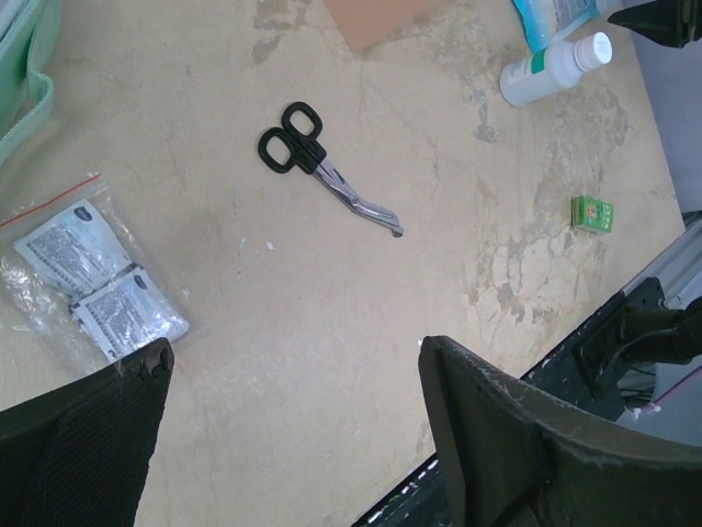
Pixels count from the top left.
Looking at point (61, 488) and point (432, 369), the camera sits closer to point (61, 488).
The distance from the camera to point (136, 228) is 30 cm.
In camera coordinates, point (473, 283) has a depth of 47 cm.
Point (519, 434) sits 9 cm from the camera.
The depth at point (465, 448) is 12 cm.
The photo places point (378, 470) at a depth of 39 cm.
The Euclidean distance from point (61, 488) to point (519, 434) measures 9 cm.
